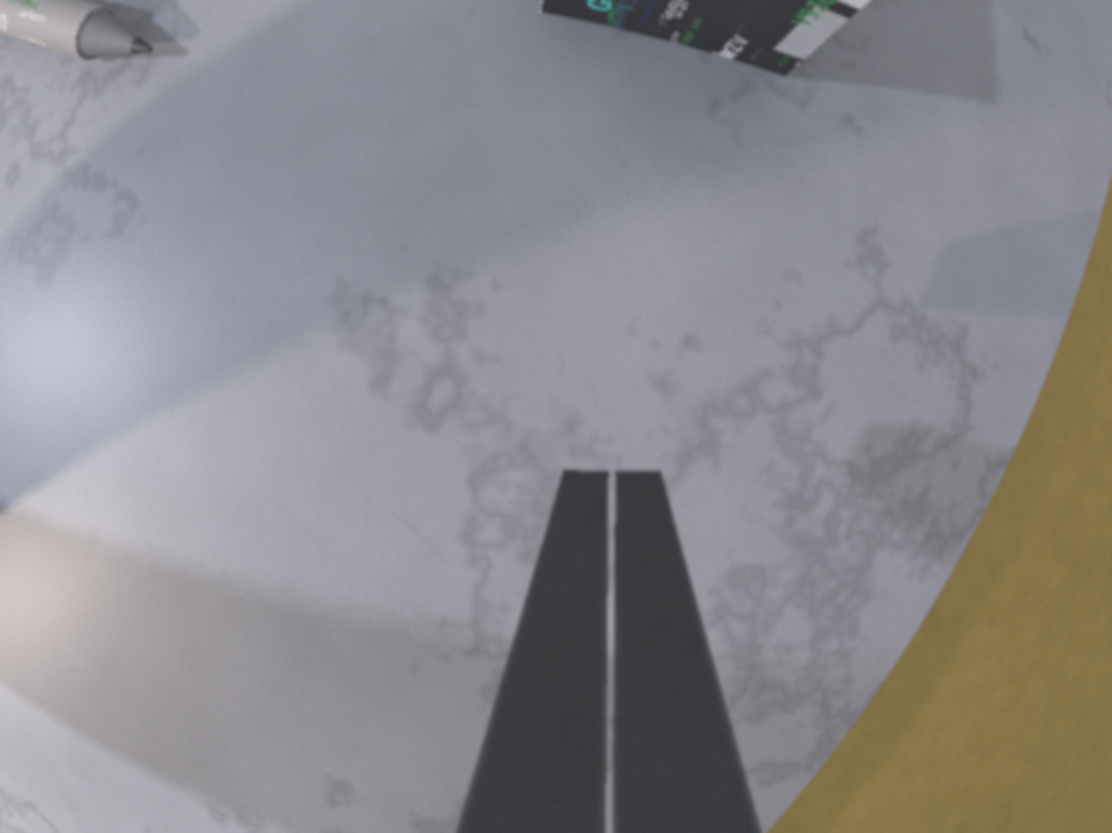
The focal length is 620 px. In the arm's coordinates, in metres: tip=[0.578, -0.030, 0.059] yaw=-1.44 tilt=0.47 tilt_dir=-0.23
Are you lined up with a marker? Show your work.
Marker: at (46, 19)
Going straight down, the gripper lands at: (563, 439)
Gap right in the picture: about -0.180 m
Gap up in the picture: about 0.135 m
Picture right, in the arm's axes = (cos(yaw), sin(yaw)) = (cos(-1.44), sin(-1.44)) = (0.130, -0.991)
Picture up, in the arm's axes = (-sin(yaw), cos(yaw)) = (0.991, 0.130)
Move = gap right * picture right + gap up * picture up = -0.180 * (0.130, -0.991) + 0.135 * (0.991, 0.130) = (0.110, 0.196) m
New position = tip + move = (0.578, -0.030) + (0.110, 0.196) = (0.688, 0.166) m
Distance to move = sqrt(0.110^2 + 0.196^2) = 0.225 m
Lined up (within 0.02 m)? 0.225 >= 0.02, so no
